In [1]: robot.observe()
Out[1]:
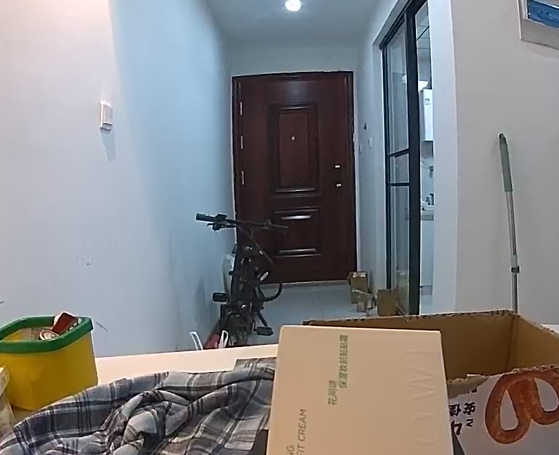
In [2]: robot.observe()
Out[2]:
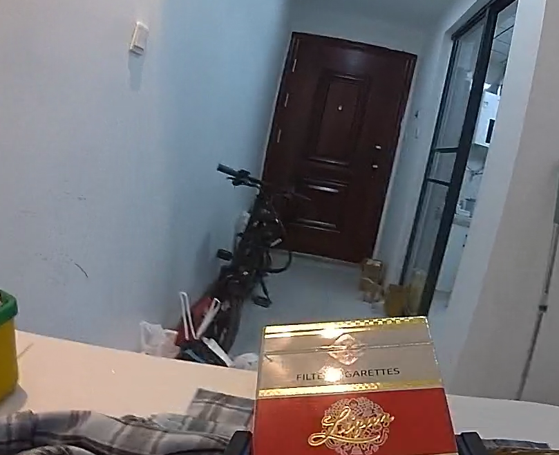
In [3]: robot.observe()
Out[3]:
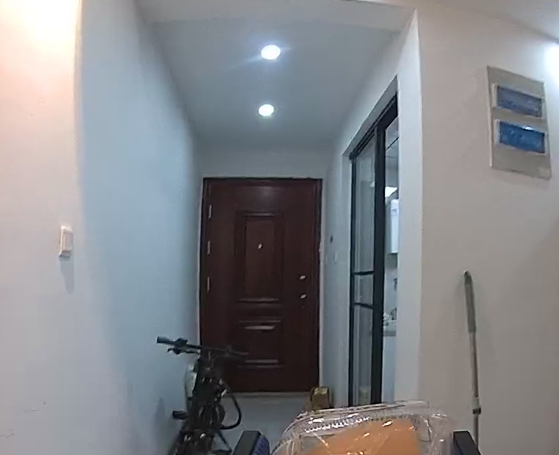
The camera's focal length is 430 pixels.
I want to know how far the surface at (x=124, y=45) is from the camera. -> Roughly 5.5 ft
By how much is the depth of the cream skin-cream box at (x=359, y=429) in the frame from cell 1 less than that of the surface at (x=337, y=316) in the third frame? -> 11.4 ft
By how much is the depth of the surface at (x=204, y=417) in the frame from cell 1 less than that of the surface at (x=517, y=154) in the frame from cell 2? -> 3.1 ft
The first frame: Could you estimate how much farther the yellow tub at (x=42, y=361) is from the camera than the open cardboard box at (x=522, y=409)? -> Roughly 0.6 ft
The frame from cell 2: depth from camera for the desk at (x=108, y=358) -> Roughly 1.4 ft
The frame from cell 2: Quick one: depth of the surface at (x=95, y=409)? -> Roughly 1.1 ft
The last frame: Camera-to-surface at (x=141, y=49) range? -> Roughly 6.3 ft
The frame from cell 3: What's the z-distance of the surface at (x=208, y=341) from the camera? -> Roughly 13.4 ft
